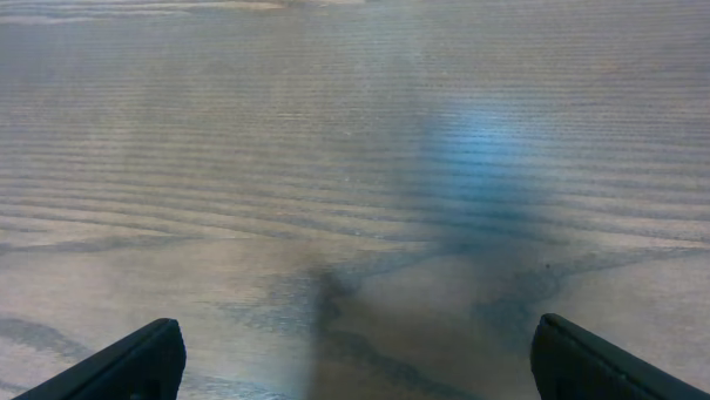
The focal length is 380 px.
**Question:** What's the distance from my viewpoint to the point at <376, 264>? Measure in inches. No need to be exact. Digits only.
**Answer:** 7

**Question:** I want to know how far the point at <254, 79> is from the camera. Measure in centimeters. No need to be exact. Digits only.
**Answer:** 25

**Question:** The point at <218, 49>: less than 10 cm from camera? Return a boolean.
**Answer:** False

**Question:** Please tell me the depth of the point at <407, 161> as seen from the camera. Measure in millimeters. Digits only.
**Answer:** 213

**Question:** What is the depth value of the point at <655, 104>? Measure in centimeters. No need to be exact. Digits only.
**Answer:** 21

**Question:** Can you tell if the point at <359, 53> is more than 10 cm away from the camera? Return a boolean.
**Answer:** True

